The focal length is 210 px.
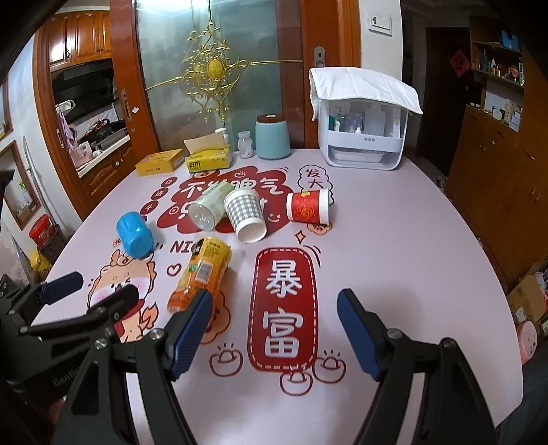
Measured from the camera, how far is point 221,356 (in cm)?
23.3

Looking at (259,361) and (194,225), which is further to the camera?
(194,225)

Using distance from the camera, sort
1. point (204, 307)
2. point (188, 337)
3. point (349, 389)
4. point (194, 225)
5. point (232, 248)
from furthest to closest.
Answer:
point (194, 225), point (232, 248), point (349, 389), point (204, 307), point (188, 337)

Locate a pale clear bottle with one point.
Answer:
(210, 207)

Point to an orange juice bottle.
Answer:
(202, 274)

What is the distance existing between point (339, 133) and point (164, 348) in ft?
1.862

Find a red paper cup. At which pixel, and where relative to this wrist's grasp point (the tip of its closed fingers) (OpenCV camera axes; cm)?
[308,206], offset (5.9, -8.8, 23.8)

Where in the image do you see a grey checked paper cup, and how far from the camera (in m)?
[245, 214], 0.349 m

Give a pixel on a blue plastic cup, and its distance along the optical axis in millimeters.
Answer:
(134, 234), 335 millimeters

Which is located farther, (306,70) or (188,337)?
(306,70)

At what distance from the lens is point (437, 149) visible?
2187 mm

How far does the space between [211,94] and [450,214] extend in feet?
2.764

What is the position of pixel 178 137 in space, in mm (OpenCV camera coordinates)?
(-388, -394, 712)

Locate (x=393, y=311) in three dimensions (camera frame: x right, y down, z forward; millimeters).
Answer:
(175, 112, 260)

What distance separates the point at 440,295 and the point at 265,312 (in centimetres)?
29.6

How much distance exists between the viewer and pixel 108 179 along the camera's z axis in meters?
1.201

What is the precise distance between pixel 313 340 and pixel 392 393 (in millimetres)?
218

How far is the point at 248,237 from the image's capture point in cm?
36.7

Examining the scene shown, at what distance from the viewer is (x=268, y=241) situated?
37.8 centimetres

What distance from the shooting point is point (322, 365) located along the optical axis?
220mm

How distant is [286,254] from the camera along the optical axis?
353 millimetres

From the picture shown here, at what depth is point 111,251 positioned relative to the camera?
38.1 cm
